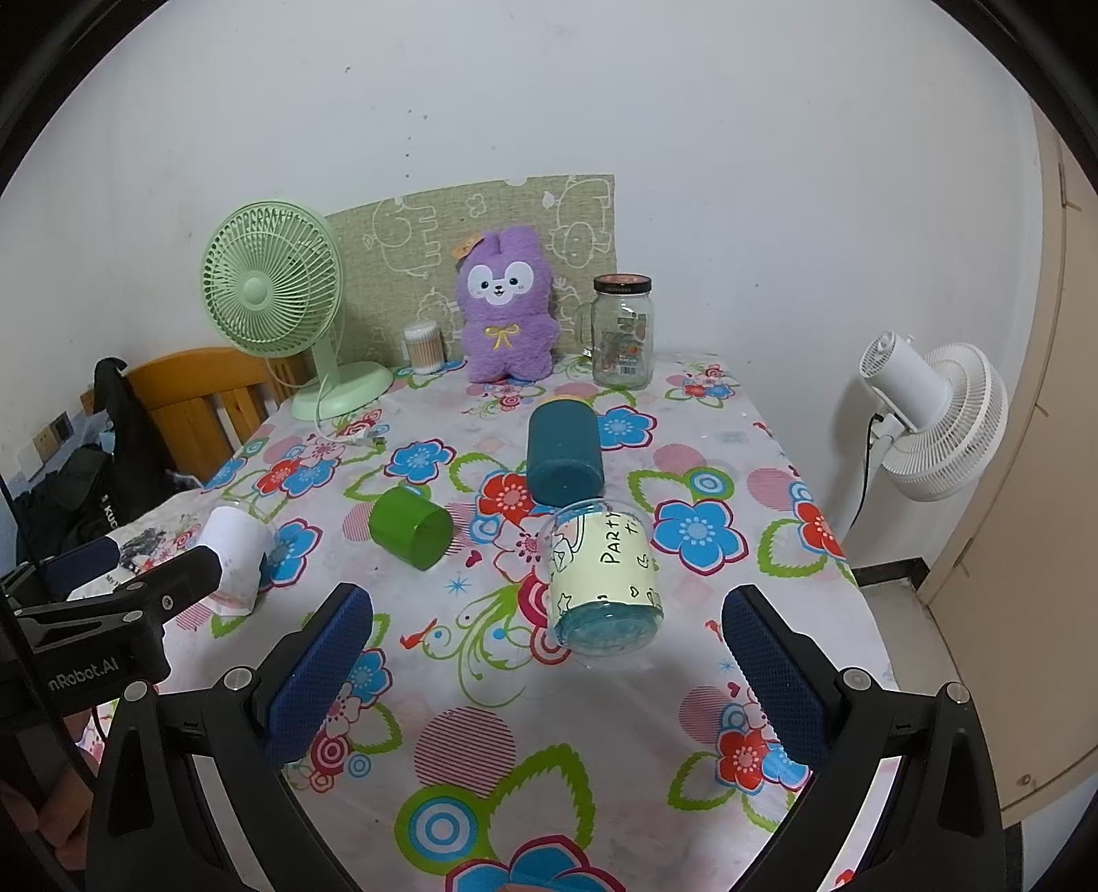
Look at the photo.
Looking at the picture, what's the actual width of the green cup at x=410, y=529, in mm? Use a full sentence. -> The width across the green cup at x=410, y=529 works out to 66mm.
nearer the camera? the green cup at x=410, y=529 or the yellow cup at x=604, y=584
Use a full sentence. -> In the comparison between the green cup at x=410, y=529 and the yellow cup at x=604, y=584, the closer to the camera is the yellow cup.
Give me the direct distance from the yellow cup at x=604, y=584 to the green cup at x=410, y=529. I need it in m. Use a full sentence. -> The yellow cup at x=604, y=584 and the green cup at x=410, y=529 sit about 0.149m from each other.
